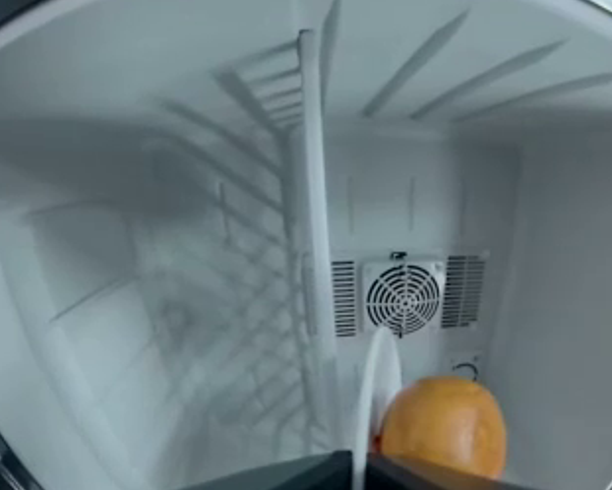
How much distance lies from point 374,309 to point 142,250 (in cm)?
23.9

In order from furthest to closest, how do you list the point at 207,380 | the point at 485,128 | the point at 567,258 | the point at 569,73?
1. the point at 207,380
2. the point at 485,128
3. the point at 567,258
4. the point at 569,73

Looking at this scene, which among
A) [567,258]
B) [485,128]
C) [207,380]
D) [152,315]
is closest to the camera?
[567,258]

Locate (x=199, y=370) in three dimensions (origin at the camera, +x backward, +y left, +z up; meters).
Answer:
(-0.324, 0.128, -0.141)

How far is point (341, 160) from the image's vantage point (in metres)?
0.28

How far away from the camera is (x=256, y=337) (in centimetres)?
31.7

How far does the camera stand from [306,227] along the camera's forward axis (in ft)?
0.95

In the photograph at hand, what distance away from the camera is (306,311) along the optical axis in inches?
12.15

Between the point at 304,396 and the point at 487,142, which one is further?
the point at 304,396

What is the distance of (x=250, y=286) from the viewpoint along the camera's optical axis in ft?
1.00

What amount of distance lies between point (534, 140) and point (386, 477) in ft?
1.04

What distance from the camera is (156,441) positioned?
22.9 cm

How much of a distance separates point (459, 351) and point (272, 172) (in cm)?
29.4

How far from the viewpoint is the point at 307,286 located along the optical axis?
0.984 feet

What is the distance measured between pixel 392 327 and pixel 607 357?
212 millimetres

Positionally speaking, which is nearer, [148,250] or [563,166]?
[563,166]

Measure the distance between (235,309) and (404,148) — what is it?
9.25 inches

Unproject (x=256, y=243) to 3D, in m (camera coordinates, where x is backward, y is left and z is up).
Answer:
(-0.296, 0.048, 0.002)

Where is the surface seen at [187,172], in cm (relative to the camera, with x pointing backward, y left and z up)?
(-28.2, 11.1, 7.0)

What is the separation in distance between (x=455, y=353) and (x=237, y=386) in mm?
273

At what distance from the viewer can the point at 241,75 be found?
141mm

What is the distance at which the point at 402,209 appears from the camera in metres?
0.29

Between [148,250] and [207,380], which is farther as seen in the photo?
[207,380]
